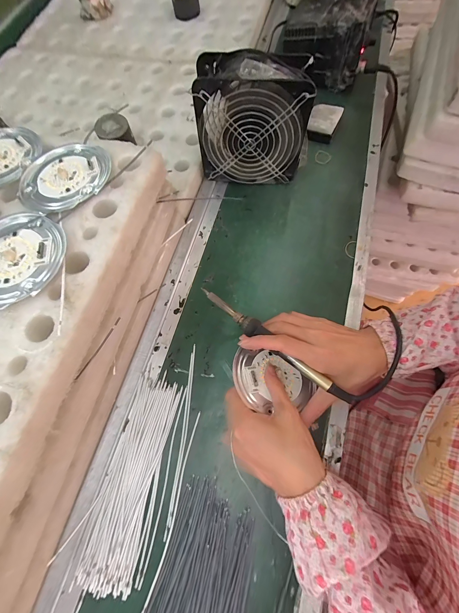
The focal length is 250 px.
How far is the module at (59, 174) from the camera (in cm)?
28.2
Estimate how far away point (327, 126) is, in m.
0.434
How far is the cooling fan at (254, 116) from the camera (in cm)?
36.0
